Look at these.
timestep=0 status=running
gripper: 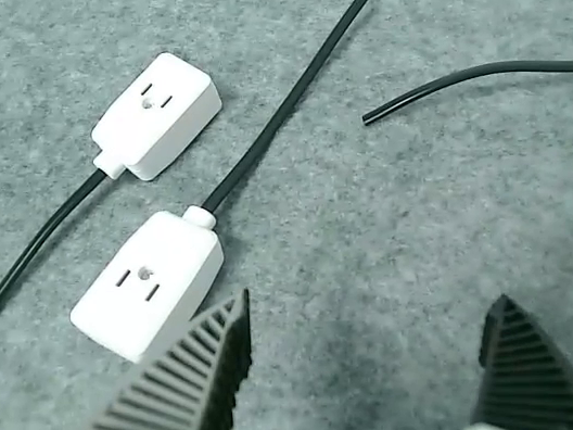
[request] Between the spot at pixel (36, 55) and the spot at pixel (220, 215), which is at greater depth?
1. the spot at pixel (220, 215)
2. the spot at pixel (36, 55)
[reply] 2. the spot at pixel (36, 55)
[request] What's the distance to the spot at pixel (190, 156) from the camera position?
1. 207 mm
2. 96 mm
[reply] 1. 207 mm
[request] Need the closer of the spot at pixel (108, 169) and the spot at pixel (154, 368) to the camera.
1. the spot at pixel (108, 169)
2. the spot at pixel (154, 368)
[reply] 2. the spot at pixel (154, 368)
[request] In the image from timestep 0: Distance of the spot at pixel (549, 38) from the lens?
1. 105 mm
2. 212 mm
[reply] 2. 212 mm
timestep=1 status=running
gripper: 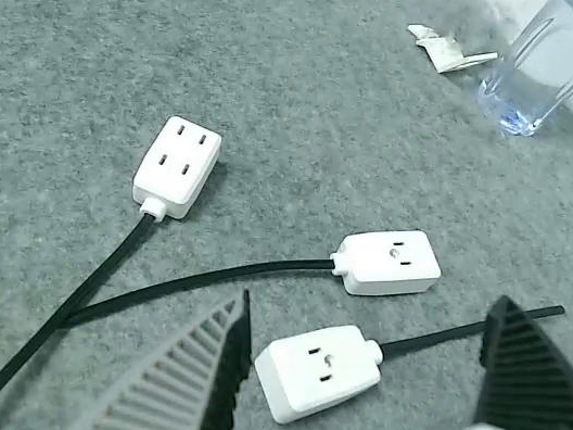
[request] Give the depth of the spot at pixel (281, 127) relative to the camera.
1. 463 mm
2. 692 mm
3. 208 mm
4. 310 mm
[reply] 4. 310 mm
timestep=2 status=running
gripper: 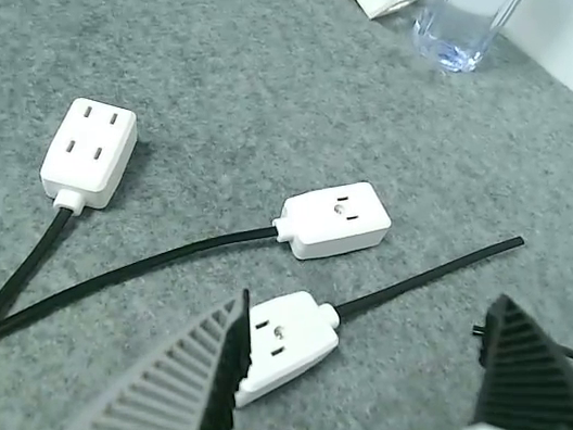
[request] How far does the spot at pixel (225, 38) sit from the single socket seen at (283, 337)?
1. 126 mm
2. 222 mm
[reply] 2. 222 mm
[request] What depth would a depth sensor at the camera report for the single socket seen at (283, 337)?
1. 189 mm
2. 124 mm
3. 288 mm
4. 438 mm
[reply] 1. 189 mm
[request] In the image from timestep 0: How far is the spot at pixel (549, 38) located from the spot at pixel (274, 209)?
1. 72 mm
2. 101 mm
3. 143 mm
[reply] 3. 143 mm
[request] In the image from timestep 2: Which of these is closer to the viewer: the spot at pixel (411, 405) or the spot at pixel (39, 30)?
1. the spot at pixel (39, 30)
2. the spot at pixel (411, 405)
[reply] 2. the spot at pixel (411, 405)
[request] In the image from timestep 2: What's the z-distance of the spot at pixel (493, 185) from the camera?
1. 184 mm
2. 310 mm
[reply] 2. 310 mm
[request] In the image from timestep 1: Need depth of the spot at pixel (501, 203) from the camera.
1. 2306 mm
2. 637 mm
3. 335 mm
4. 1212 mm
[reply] 3. 335 mm
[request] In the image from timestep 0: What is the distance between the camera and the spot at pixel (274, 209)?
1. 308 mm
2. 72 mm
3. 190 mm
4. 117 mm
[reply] 3. 190 mm
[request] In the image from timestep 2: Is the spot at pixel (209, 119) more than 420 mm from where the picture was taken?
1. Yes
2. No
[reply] 2. No
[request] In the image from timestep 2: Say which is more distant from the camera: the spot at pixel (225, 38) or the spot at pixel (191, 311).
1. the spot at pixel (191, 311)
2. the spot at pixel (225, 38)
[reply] 2. the spot at pixel (225, 38)
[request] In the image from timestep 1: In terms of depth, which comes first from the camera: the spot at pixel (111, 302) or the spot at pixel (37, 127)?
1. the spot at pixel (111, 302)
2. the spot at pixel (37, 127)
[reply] 1. the spot at pixel (111, 302)
